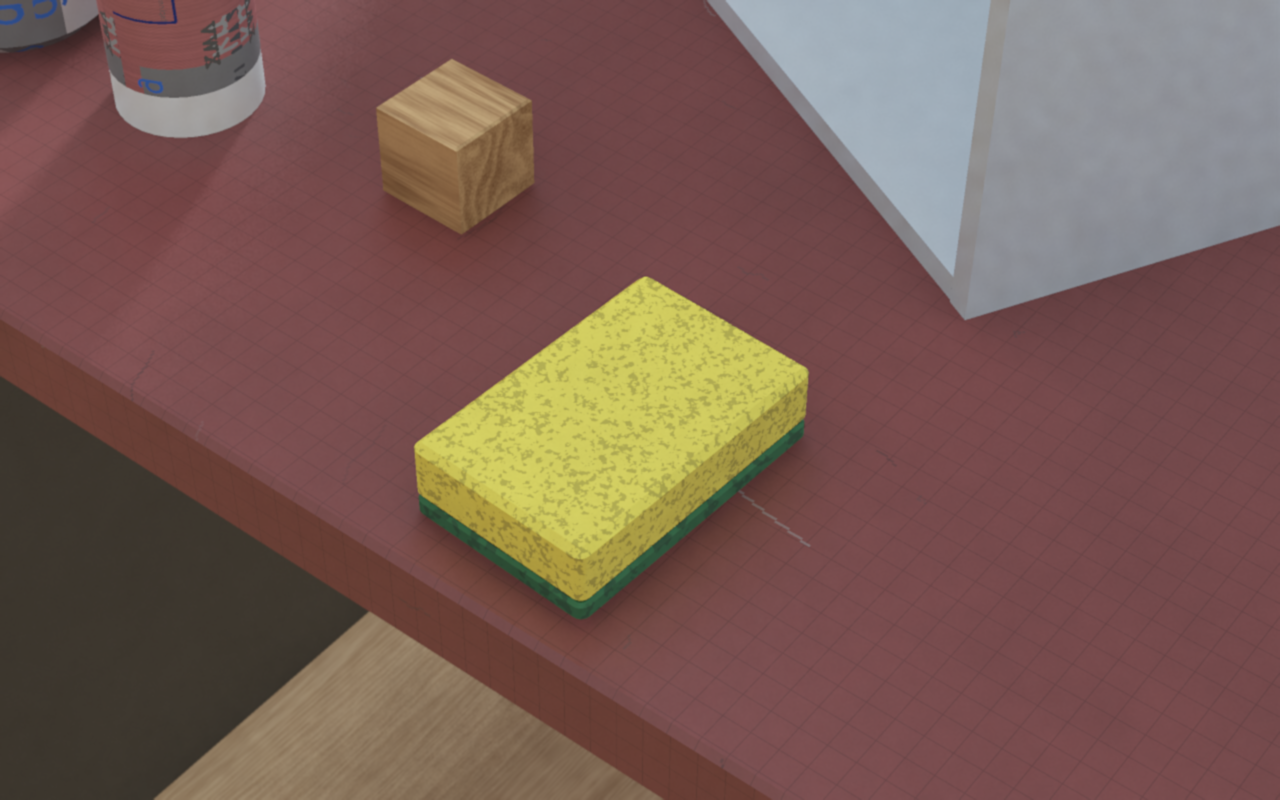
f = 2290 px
- How far does the camera sit from the cube @ (x=456, y=145)? Use centimetres. Answer in JSON.
- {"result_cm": 64.9}
- does the camera sit more than 100 cm from the sponge @ (x=611, y=445)
Answer in JSON.
- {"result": false}
- Depth to the spot at (x=1106, y=331), please. Use centimetres. Answer in JSON.
- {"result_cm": 64.2}
- How far does the sponge @ (x=611, y=445) sit from the cube @ (x=456, y=145)? Use centimetres. Answer in JSON.
- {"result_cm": 12.2}
- Report the depth value at the spot at (x=162, y=79). Use centimetres. Answer in JSON.
- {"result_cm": 68.8}
- Please tell me whether the spot at (x=117, y=444) or the spot at (x=834, y=756) is farther from the camera. Answer in JSON.
- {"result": "spot at (x=117, y=444)"}
